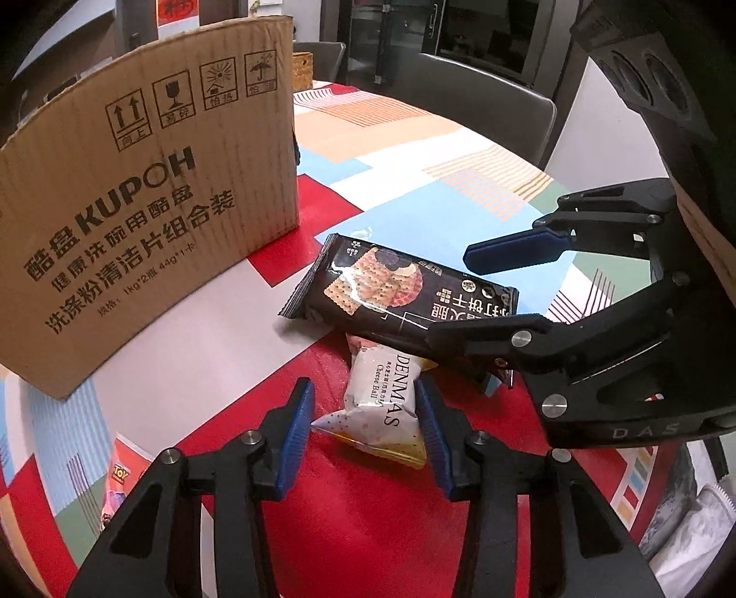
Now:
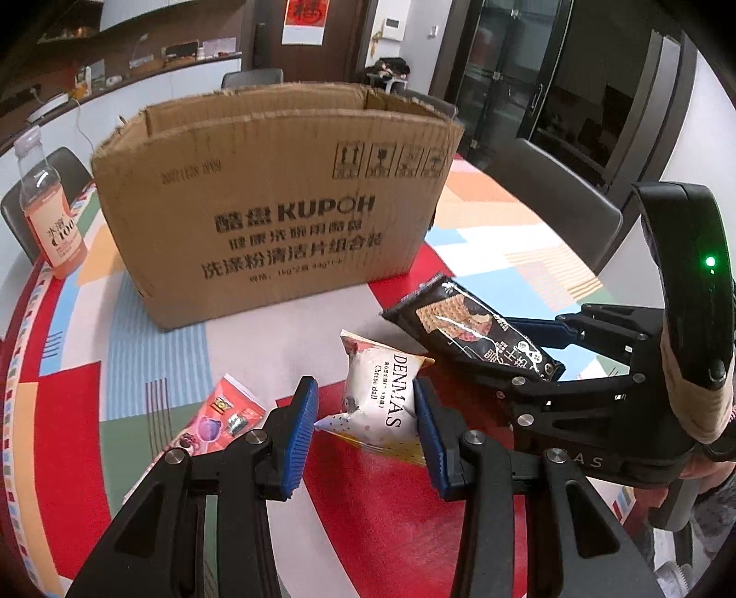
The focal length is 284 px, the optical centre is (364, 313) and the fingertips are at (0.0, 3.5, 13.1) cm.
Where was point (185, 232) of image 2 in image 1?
[13, 297]
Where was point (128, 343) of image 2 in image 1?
[46, 425]
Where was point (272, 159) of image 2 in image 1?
[44, 173]
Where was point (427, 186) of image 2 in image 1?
[263, 105]
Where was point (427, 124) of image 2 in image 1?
[225, 27]
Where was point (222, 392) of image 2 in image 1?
[118, 457]
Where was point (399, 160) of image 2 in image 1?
[202, 86]
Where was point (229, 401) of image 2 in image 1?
[126, 466]
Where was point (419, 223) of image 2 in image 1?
[278, 157]
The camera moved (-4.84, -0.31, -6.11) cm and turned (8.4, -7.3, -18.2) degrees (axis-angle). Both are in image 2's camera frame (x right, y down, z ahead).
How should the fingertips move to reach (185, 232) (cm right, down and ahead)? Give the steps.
Same point in image 1: (13, 297)
Lens distortion: too large to triangulate
Depth by eye ≈ 13.4 cm
Right of the camera ≈ -10.2 cm
Down from the camera ≈ -4.6 cm
From the fingertips = (right, down, depth) − fingertips = (-10.2, -4.6, 13.4) − (0.0, 3.5, 13.1) = (-10.2, -8.1, 0.3) cm
Between the fingers? no
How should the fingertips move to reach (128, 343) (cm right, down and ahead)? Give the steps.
Same point in image 1: (46, 425)
Lens distortion: too large to triangulate
Depth by eye ≈ 17.3 cm
Right of the camera ≈ -19.6 cm
Down from the camera ≈ 2.5 cm
From the fingertips = (right, down, depth) − fingertips = (-19.6, 2.5, 17.3) − (0.0, 3.5, 13.1) = (-19.6, -1.0, 4.2) cm
Between the fingers? no
